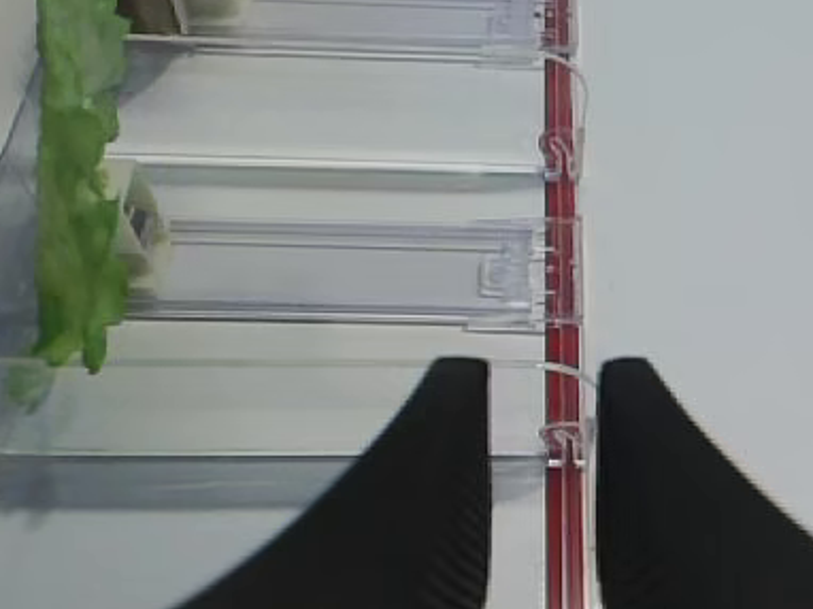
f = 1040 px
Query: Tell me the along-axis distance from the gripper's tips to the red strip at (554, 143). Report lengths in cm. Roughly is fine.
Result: 24 cm
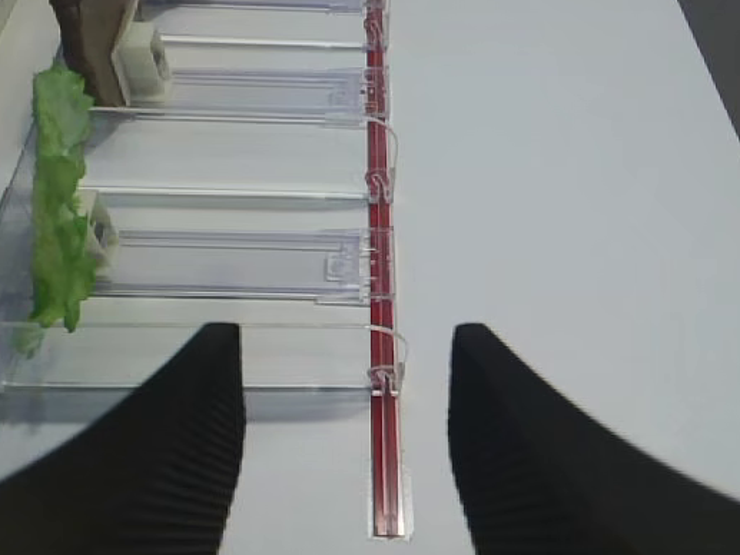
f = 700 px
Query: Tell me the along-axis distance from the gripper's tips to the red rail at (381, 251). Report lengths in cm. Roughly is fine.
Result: 20 cm
